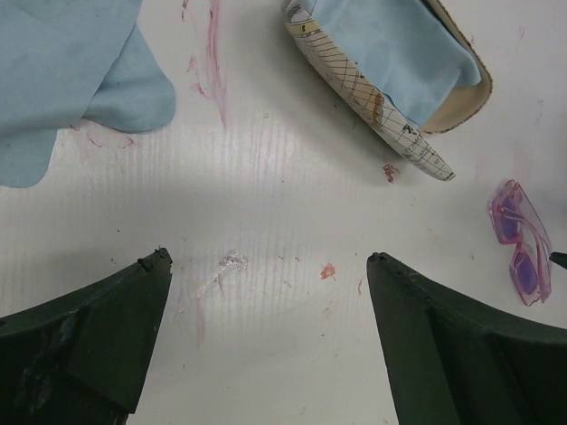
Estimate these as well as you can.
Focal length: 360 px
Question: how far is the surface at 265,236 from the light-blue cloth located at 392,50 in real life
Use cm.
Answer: 15.6 centimeters

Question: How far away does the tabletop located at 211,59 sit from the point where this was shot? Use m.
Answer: 0.201 meters

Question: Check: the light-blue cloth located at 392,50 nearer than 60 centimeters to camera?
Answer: yes

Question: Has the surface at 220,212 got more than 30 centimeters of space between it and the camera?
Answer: no

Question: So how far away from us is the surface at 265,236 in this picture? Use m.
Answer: 0.226 meters

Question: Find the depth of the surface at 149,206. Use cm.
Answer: 19.0 centimeters

